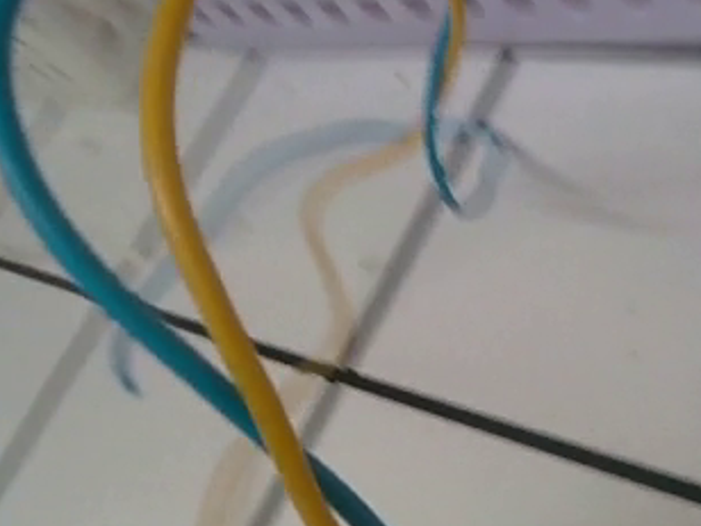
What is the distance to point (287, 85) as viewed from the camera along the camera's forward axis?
0.958ft

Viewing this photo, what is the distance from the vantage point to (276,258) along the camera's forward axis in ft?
0.823

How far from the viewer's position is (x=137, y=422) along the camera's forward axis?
0.810 ft

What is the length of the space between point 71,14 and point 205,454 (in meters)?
0.161

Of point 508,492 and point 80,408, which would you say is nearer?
point 508,492

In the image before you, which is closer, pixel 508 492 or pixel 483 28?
pixel 508 492

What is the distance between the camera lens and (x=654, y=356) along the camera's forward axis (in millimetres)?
171

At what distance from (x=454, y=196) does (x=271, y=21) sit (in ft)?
0.304

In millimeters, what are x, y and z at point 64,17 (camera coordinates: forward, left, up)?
(311, 90, 77)

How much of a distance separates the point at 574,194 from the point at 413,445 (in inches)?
2.68

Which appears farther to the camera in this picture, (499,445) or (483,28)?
(483,28)

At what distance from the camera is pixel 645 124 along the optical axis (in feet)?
0.670

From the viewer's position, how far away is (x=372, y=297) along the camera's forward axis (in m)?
0.223

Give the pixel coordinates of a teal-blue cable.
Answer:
(23, 174)

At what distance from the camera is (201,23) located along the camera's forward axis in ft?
1.005

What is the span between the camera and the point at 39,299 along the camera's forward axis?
30.6 centimetres

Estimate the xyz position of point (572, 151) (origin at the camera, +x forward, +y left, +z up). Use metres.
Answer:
(0.212, -0.053, 0.026)

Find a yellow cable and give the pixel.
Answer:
(178,212)

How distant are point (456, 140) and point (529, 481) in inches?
3.88
